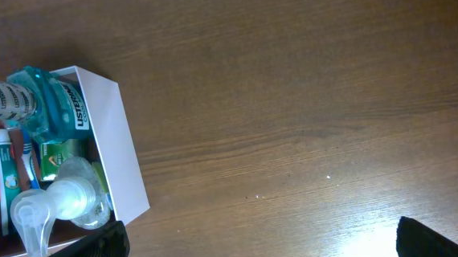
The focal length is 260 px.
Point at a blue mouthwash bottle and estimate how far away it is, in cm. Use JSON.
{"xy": [41, 101], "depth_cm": 24.5}
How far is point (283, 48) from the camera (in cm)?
38.3
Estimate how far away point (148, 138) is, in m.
0.382
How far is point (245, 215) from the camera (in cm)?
38.6
